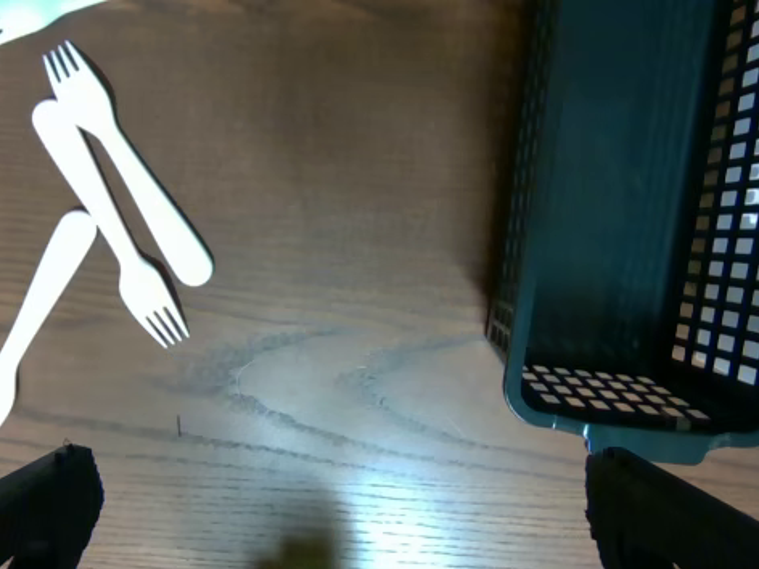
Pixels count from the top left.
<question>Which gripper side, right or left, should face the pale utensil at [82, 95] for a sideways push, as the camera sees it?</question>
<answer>Left</answer>
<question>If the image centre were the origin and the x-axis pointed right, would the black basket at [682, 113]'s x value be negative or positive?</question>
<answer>Positive</answer>
